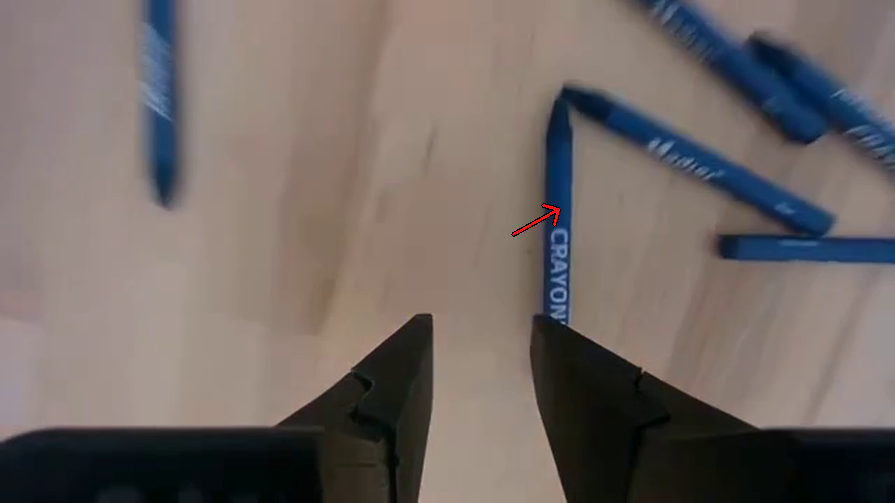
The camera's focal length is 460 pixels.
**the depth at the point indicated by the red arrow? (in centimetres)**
13.4

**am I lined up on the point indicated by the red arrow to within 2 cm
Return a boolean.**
False

